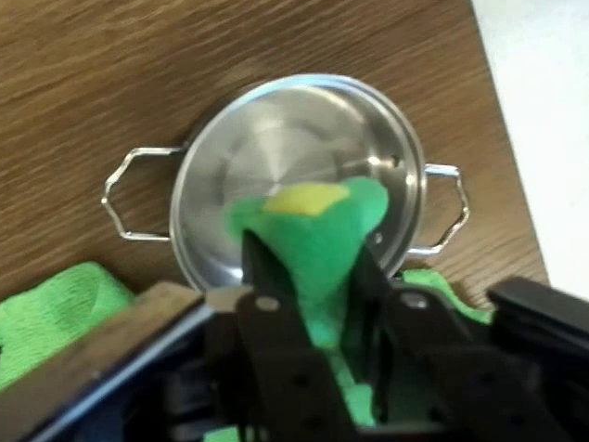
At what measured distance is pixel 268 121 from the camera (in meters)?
0.26

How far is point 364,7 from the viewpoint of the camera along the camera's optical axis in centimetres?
27.8

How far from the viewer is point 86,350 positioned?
0.355 feet

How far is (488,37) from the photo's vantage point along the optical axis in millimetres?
1005

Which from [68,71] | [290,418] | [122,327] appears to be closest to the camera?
[290,418]

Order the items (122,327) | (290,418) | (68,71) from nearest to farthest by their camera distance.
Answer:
(290,418) → (122,327) → (68,71)

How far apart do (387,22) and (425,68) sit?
2.7 cm

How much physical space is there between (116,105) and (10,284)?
3.48 inches

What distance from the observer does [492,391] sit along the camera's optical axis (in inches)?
3.90

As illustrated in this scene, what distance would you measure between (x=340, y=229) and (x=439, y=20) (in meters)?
0.17

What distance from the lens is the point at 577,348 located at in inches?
4.78

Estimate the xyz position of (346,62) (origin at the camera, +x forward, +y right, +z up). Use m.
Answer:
(0.284, 0.021, 0.065)

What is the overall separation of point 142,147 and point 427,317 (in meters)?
0.17

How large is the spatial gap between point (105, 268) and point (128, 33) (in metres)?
0.10

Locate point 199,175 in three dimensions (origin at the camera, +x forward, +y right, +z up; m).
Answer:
(0.261, -0.037, 0.018)

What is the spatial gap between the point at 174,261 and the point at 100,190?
4.6 cm

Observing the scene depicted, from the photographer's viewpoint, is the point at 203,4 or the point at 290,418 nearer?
the point at 290,418

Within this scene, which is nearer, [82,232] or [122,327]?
[122,327]

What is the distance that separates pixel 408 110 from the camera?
0.30 meters

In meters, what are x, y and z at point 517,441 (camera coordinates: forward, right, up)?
(0.089, 0.027, -0.027)

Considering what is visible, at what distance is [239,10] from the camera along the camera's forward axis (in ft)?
0.86

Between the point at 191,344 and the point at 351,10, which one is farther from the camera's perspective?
the point at 351,10

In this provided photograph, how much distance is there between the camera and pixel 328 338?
15.3 centimetres
